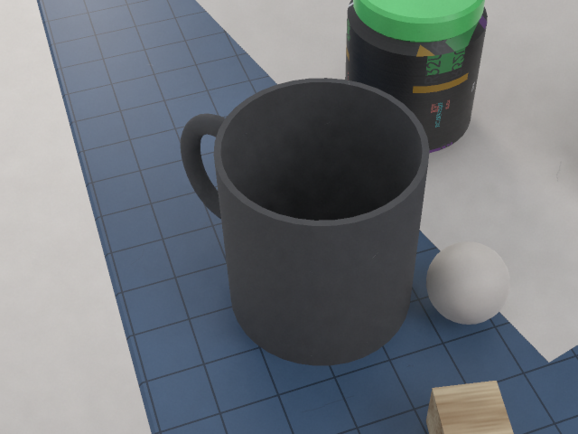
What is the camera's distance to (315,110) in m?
0.42

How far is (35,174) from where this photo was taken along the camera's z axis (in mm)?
1491

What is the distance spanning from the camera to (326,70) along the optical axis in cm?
56.8

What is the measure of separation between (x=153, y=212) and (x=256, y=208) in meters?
0.15

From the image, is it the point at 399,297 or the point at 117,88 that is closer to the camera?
the point at 399,297

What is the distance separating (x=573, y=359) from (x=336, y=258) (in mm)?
139

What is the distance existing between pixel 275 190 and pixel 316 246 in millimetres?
99

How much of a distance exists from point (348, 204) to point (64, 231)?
102.0 centimetres

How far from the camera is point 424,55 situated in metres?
0.45

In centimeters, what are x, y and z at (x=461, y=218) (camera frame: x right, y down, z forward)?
(9.4, 0.1, 47.9)

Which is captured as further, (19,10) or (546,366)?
(19,10)

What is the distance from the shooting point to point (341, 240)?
1.153 feet

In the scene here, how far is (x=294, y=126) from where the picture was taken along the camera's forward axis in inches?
16.60

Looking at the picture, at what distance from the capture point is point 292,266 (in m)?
0.36

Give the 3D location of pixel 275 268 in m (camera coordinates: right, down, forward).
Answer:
(-0.006, 0.022, 0.371)

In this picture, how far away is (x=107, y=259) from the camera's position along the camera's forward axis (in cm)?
46.6

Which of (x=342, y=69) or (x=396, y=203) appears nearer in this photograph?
(x=396, y=203)

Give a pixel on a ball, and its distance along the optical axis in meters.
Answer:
(468,283), 0.404 meters
